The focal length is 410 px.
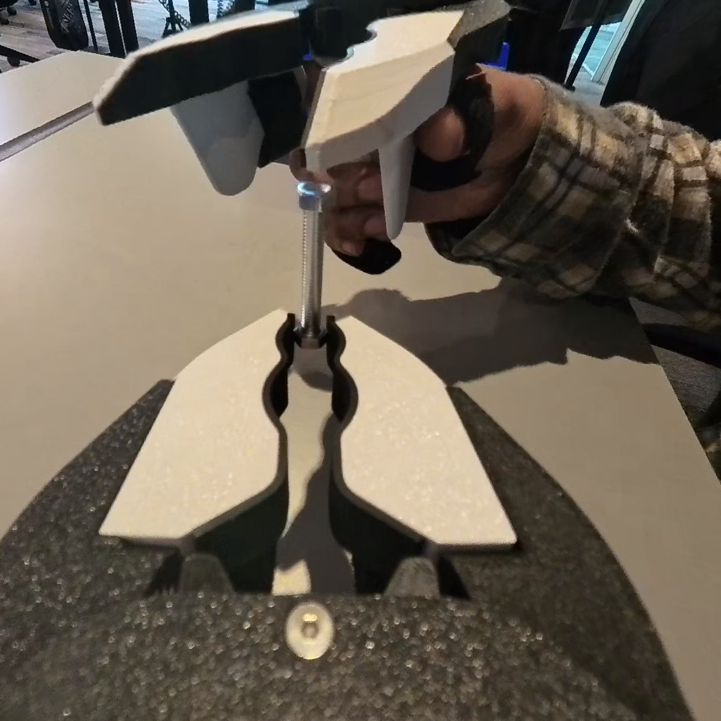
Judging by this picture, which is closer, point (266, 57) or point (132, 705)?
point (132, 705)

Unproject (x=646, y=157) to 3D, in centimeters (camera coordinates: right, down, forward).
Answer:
(15.9, -11.5, 24.9)

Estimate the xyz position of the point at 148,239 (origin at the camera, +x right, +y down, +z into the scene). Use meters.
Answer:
(-0.171, -0.097, 0.308)

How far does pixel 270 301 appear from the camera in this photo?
11.24 inches

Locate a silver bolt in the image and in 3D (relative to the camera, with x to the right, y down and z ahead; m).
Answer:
(311, 260), at (-0.014, -0.027, 0.109)

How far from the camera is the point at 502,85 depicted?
0.605 feet

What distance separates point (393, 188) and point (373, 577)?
15.6 cm

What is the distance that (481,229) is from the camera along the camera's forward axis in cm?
23.2

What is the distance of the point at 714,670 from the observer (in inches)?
7.35

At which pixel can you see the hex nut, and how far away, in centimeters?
(311, 340), 12.4 centimeters

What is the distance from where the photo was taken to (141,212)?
13.05 inches

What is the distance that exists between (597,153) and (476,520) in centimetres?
22.7

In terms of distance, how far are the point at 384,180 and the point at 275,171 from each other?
33.7 cm

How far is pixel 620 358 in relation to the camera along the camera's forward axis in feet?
1.01

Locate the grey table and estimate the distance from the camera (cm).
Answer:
(36, 307), 24.1 cm

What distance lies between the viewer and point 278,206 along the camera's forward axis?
1.225 ft

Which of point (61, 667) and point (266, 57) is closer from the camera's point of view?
point (61, 667)

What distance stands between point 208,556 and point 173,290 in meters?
0.26

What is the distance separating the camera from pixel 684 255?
278 mm
